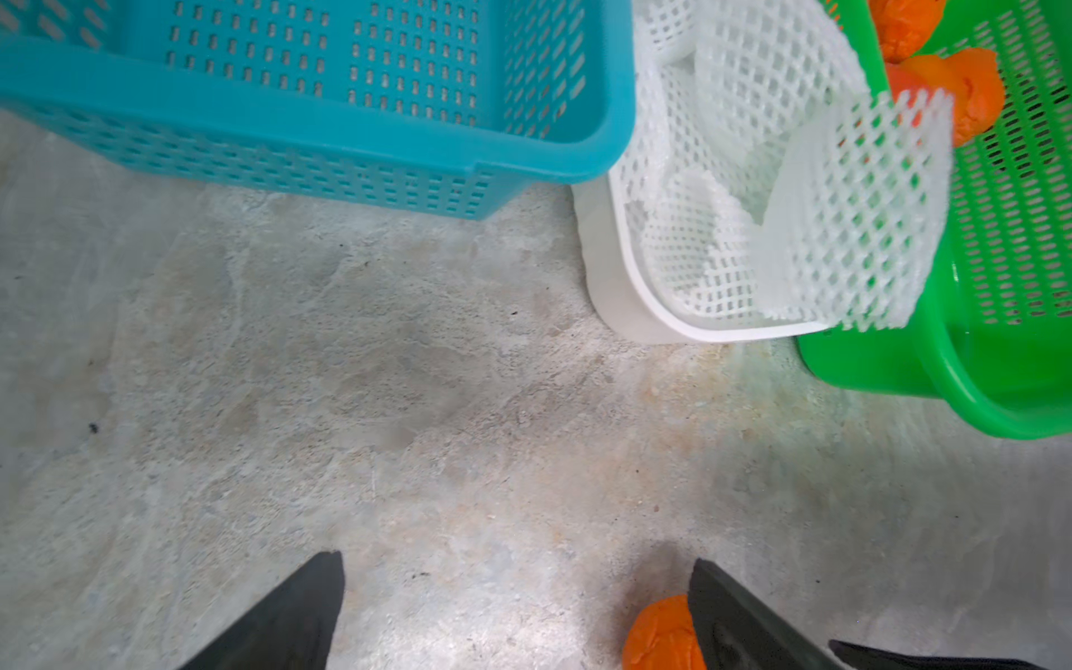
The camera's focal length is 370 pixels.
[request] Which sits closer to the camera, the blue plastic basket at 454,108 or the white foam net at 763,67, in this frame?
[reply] the white foam net
